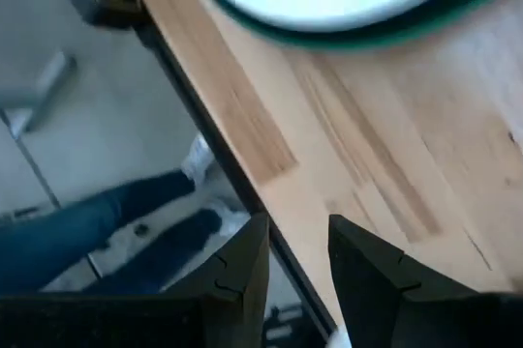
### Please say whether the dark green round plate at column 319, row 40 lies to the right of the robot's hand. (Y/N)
Y.

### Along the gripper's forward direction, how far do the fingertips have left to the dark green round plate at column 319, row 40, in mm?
95mm.

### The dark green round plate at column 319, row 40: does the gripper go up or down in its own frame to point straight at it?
Up.

